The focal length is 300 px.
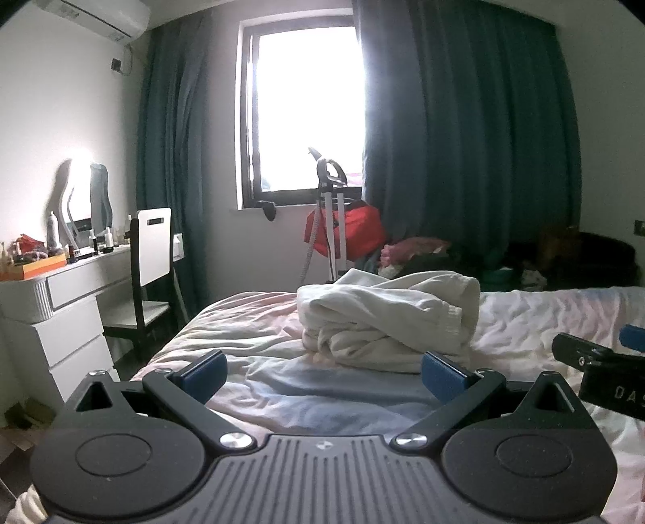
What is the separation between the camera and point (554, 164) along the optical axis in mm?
1439

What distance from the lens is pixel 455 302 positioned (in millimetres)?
558

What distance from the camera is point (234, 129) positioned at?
175.3 cm

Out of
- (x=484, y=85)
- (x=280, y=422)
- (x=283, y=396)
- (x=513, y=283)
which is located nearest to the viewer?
(x=280, y=422)

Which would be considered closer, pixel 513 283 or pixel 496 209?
pixel 513 283

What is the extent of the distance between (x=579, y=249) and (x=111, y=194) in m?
2.884

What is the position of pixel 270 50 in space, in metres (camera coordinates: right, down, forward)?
(-0.410, -1.670, 1.686)

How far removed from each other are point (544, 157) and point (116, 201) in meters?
2.761

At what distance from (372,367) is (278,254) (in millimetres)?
1485

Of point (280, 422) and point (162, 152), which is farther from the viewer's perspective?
point (162, 152)

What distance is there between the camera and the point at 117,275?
116.2 centimetres

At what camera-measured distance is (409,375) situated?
46.1cm

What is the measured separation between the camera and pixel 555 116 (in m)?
1.344

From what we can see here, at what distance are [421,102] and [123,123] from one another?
1933 mm

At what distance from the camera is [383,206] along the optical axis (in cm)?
167.1

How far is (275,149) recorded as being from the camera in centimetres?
187.6

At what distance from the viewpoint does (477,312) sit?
0.546 m

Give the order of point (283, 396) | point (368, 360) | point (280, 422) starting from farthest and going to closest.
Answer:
point (368, 360)
point (283, 396)
point (280, 422)

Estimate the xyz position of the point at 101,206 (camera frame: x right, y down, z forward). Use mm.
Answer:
(-1348, -447, 1402)

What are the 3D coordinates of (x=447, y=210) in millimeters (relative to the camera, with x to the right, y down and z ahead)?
(698, -412, 1630)

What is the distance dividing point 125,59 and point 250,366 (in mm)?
2270

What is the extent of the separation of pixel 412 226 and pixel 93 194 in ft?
6.214

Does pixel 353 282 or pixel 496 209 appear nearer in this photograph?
pixel 353 282
